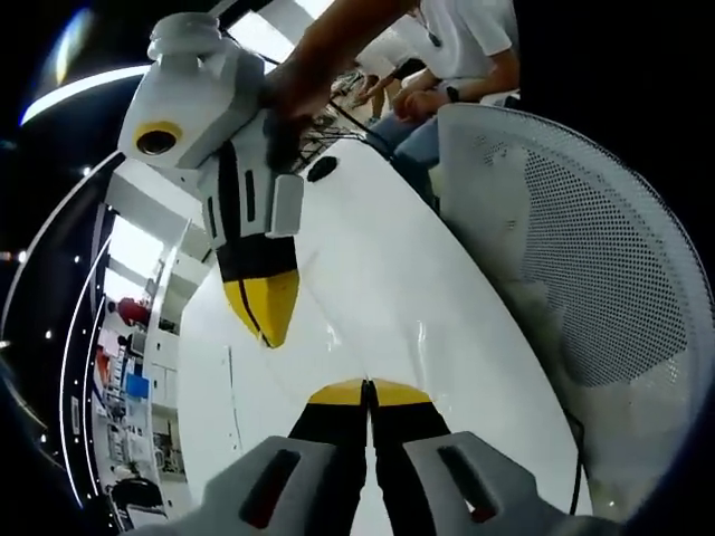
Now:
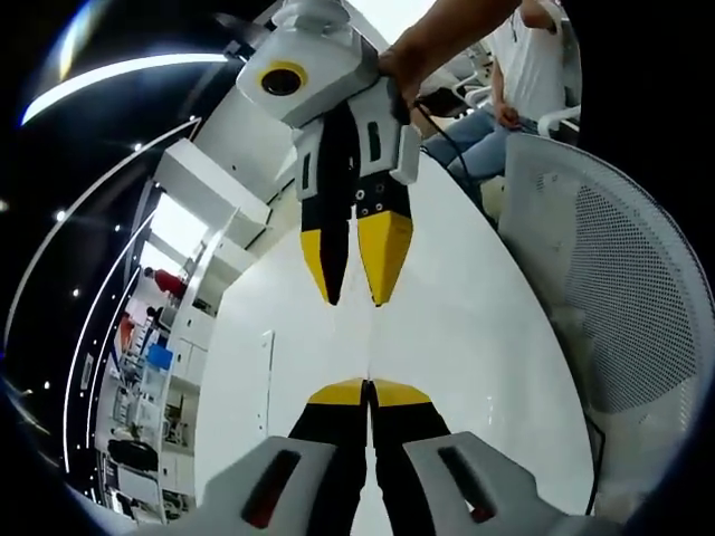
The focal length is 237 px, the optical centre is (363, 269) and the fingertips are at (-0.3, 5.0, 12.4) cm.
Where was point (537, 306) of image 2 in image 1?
[492, 291]
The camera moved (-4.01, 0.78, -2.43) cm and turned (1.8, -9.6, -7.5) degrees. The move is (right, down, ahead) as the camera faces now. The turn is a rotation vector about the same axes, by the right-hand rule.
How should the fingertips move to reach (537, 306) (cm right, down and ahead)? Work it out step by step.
Same point in image 1: (492, 291)
Lens distortion: too large to triangulate
Estimated depth: about 24.7 cm
Right of the camera: about 23.0 cm
Down from the camera: about 4.9 cm
Offset = (right, down, depth) - fingertips = (23.0, 4.9, 24.7) - (-0.3, 5.0, 12.4) = (23.3, -0.1, 12.3) cm
Between the fingers? no
